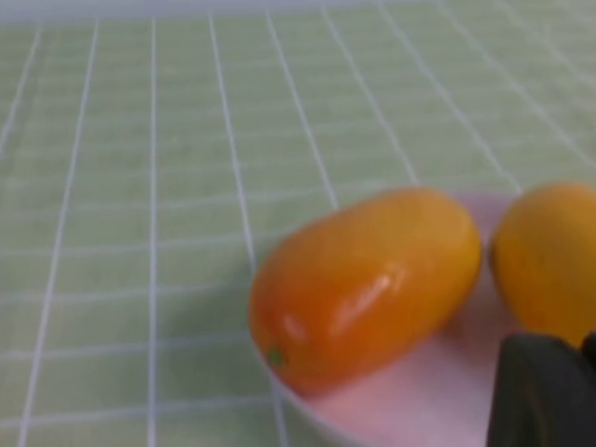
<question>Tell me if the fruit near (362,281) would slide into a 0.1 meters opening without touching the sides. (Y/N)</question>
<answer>Y.</answer>
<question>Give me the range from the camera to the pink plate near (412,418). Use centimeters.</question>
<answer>32 centimeters.</answer>
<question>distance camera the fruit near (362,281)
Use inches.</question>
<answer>12 inches.</answer>
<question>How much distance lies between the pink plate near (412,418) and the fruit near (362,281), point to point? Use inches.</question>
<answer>2 inches.</answer>
